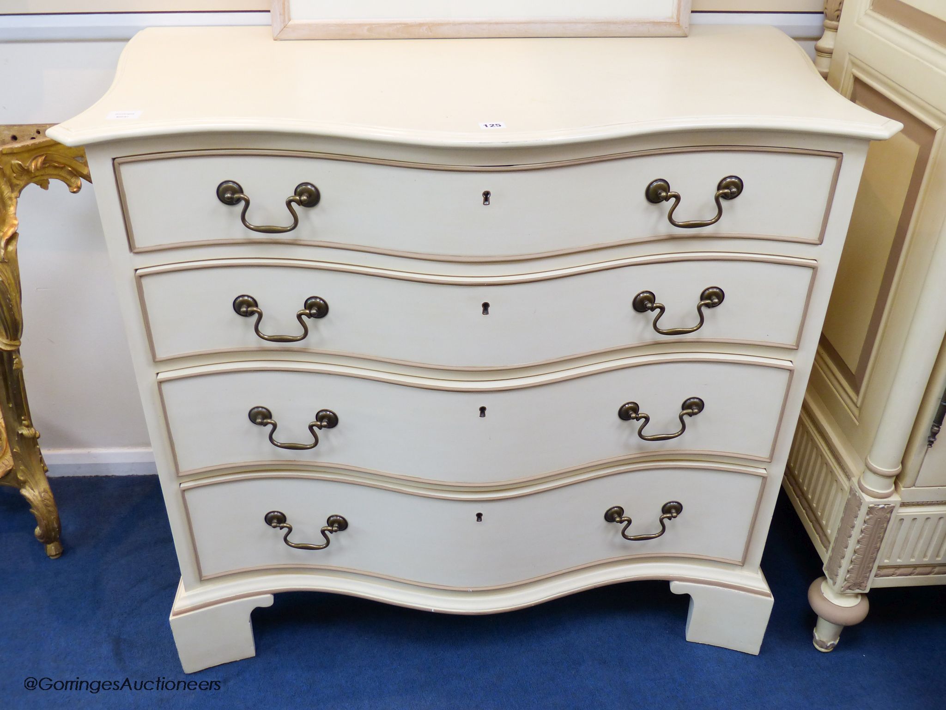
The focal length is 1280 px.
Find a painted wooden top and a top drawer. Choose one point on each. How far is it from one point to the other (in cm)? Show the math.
Painted wooden top: pixel (465, 86), depth ≈ 158.9 cm
Top drawer: pixel (473, 198), depth ≈ 148.7 cm
Offset in the image plane ≈ 15.1 cm
Depth offset = 158.9 - 148.7 = 10.2 cm
Total distance = √(offset in the image plane² + depth offset²) = √(15.1² + 10.2²) = 18.2 cm
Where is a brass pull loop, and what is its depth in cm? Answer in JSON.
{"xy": [298, 198], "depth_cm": 149.4}
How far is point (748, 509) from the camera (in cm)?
176.6
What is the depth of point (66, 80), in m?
1.880
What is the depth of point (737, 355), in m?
1.648
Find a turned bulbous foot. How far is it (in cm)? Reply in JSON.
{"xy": [833, 613], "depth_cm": 181.8}
